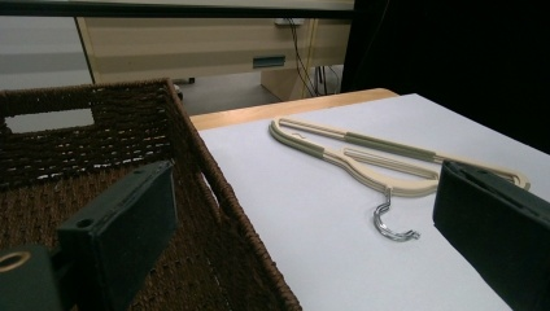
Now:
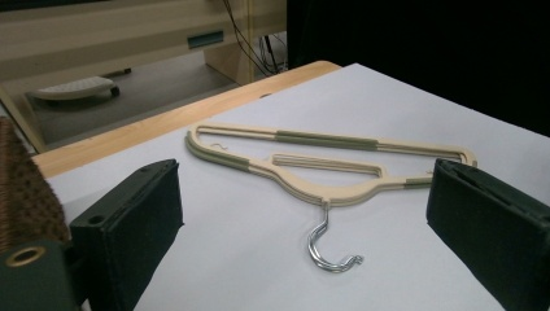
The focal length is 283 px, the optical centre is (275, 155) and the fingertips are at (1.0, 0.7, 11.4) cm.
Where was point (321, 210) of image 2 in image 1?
[384, 196]
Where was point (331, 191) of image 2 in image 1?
[394, 181]
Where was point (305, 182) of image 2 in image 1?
[371, 171]
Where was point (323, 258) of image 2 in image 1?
[386, 228]
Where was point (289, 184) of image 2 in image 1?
[358, 171]
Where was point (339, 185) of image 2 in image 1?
[401, 179]
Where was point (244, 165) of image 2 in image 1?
[319, 152]
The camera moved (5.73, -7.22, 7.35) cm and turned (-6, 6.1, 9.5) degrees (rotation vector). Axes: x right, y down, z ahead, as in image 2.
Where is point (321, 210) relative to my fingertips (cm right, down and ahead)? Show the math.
Match in image 1: (384, 196)
Lens distortion: small
With the camera's turn undone = (384, 196) rotated by (6, -6.1, -9.5) degrees = (353, 150)
Shift in y = 150 - 210 = -60 px
Pixels from centre = 150 - 155 = -5 px
Depth = (focal length · move down - pixels from centre · move ahead) / shift = (283 · (-7.22) - (-5) · 7.35) / (-60) = (-2043.26 - (-36.75)) / (-60) = -2006.51 / (-60) = 33.4 cm
Right of the camera = (x - centre x) · depth / focal length = (321 - 275) · 33.4 / 283 = 5.4 cm
Down from the camera = (y - centre y) · depth / focal length = (210 - 155) · 33.4 / 283 = 6.5 cm
From the fingertips = (right, down, depth) - fingertips = (5.4, 6.5, 33.4) - (1.0, 0.7, 11.4) = (4.4, 5.8, 22.0) cm
Between the fingers? no
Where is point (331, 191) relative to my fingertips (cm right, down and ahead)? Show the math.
Match in image 1: (394, 181)
Lens distortion: small
With the camera's turn undone = (394, 181) rotated by (6, -6.1, -9.5) degrees = (360, 134)
Shift in y = 134 - 191 = -57 px
Pixels from centre = 134 - 155 = -21 px
Depth = (focal length · move down - pixels from centre · move ahead) / shift = (283 · (-7.22) - (-21) · 7.35) / (-57) = (-2043.26 - (-154.35)) / (-57) = -1888.91 / (-57) = 33.1 cm
Right of the camera = (x - centre x) · depth / focal length = (331 - 275) · 33.1 / 283 = 6.5 cm
Down from the camera = (y - centre y) · depth / focal length = (191 - 155) · 33.1 / 283 = 4.2 cm
From the fingertips = (right, down, depth) - fingertips = (6.5, 4.2, 33.1) - (1.0, 0.7, 11.4) = (5.5, 3.5, 21.7) cm
Between the fingers? no
